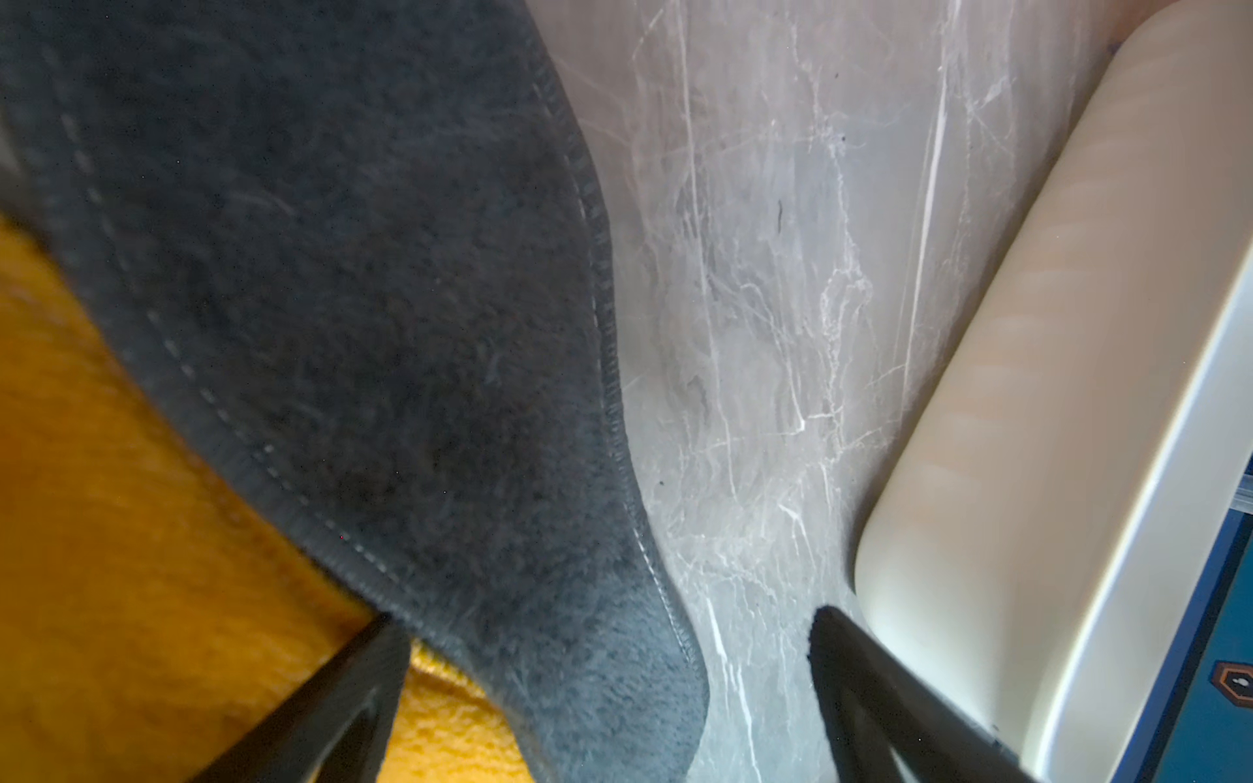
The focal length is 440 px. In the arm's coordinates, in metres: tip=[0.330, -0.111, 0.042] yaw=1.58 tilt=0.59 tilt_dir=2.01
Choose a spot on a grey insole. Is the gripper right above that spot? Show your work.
Grey insole: pixel (372, 305)
Where the gripper would land: (570, 577)
Offset right in the image ≈ -0.037 m
Offset up in the image ≈ 0.066 m
Image right, in the arm's axes = (cos(yaw), sin(yaw)) = (cos(1.58), sin(1.58)) = (-0.009, 1.000)
Image up, in the arm's axes = (-sin(yaw), cos(yaw)) = (-1.000, -0.009)
Move = offset right × image right + offset up × image up = -0.037 × (-0.009, 1.000) + 0.066 × (-1.000, -0.009) = (-0.066, -0.038) m
Target = tip + move = (0.330, -0.111) + (-0.066, -0.038) = (0.264, -0.149) m
Distance to move = √((-0.066)² + (-0.038)²) = 0.076 m
Lined up (within 0.02 m)? 0.076 ≥ 0.02, so no
